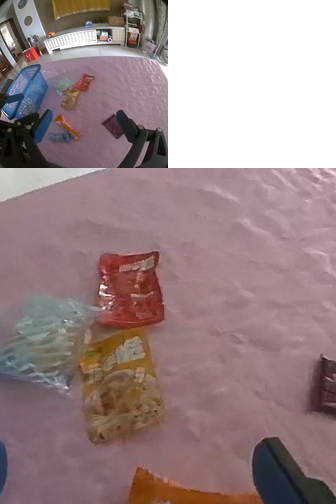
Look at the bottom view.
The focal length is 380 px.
Can you tell me which is farther away, the red packet at <131, 289> or the yellow packet at <118, 387>? the red packet
will need to grip the pale blue bag at <38, 349>, how wide is it
Give it in centimeters. Roughly is fine. Don't use digits. six centimetres
the red packet at <131, 289> broader than 3 centimetres
Return a boolean. true
How far are the red packet at <131, 289> and the pale blue bag at <38, 349> from each other (centimeters)? Roughly is fine. Don't use digits. eleven centimetres
Camera distance of the pale blue bag at <38, 349> (centimeters)? Roughly is fine. Don't use digits. twenty-eight centimetres
